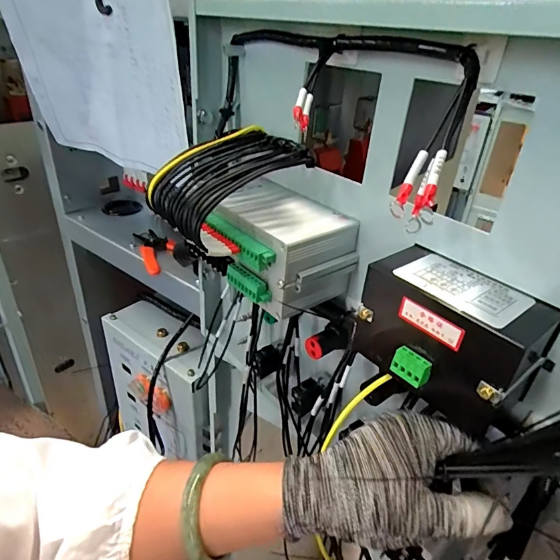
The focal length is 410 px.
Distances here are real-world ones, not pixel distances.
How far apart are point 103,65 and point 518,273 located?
0.549 metres

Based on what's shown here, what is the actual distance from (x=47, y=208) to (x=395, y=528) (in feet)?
4.294

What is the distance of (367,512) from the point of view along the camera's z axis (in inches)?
9.18

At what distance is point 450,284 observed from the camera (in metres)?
0.251

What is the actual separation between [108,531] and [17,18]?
60.1 cm

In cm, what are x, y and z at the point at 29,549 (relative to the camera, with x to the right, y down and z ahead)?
(-15.7, 16.9, 25.7)

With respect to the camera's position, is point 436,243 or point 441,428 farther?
point 436,243

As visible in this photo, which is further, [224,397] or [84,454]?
[224,397]

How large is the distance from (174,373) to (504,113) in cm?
63.2

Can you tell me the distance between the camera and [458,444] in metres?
0.245

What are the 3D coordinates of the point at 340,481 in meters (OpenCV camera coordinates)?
(0.036, 0.120, 0.245)

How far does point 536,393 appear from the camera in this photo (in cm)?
25.5

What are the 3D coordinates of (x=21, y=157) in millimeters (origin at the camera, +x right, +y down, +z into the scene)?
(-693, -328, 1098)

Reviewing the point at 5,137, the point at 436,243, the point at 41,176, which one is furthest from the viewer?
the point at 41,176

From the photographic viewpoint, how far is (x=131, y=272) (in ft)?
2.558

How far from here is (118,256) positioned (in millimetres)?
751

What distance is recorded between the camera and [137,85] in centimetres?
53.3

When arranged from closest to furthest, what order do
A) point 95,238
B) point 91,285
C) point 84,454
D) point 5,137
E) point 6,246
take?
point 84,454 < point 95,238 < point 91,285 < point 5,137 < point 6,246

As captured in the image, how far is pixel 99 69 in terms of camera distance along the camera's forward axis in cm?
54.8

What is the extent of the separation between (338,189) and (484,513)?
24.2cm

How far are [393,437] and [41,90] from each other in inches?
29.28

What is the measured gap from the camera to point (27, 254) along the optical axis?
4.612 ft

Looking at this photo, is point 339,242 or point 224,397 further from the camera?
point 224,397
